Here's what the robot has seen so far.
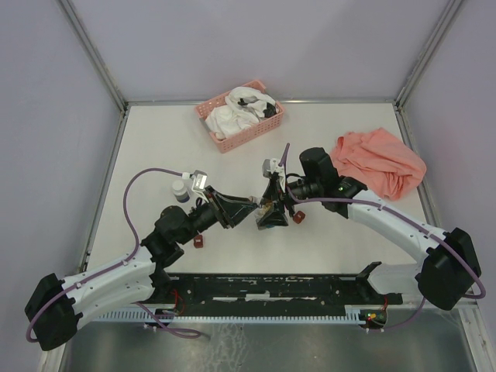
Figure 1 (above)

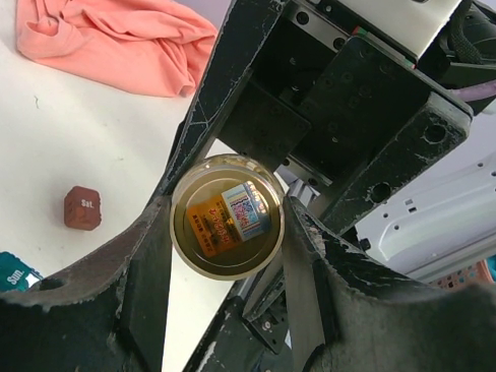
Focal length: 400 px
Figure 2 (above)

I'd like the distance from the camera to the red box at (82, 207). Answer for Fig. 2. 36.7 cm.
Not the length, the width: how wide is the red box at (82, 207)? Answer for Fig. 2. 3.2 cm.
